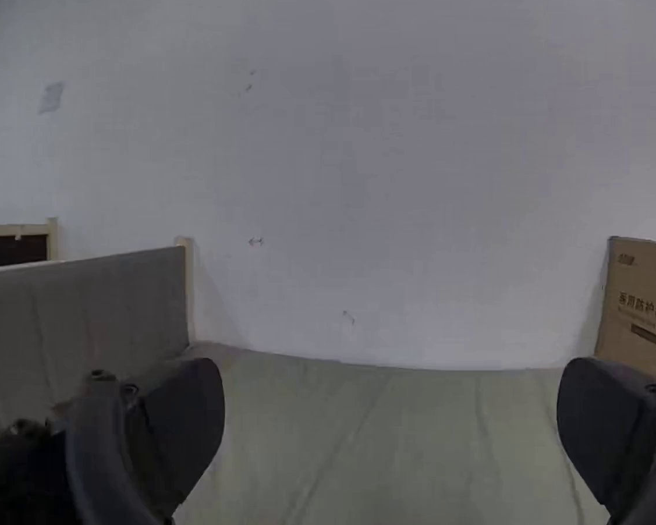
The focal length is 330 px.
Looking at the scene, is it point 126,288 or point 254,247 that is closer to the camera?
point 126,288

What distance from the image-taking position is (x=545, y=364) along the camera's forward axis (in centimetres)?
99.0

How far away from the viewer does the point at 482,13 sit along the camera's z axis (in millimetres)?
849

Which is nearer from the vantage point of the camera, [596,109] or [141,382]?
[141,382]

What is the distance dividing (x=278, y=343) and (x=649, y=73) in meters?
1.815

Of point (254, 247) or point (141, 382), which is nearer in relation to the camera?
point (141, 382)

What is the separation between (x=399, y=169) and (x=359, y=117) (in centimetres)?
21.5

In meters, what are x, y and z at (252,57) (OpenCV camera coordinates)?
(-0.306, -0.723, 1.037)

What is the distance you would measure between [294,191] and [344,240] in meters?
0.231

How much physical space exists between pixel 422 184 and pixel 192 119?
87.5 cm

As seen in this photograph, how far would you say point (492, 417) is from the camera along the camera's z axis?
74.5cm

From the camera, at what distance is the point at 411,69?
937 mm

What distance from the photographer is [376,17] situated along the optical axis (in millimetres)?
930

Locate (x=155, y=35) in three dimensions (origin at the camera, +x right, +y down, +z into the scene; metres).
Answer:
(-0.816, -0.935, 1.109)

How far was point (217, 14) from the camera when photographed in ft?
3.414

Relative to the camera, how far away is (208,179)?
1.132 m

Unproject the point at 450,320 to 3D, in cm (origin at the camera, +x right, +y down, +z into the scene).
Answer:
(39.4, 20.2, 103.4)

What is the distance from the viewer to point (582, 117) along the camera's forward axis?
0.833 metres

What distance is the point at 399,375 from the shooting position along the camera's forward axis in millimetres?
1020

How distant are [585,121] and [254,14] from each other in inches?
51.52

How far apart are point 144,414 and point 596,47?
58.85 inches
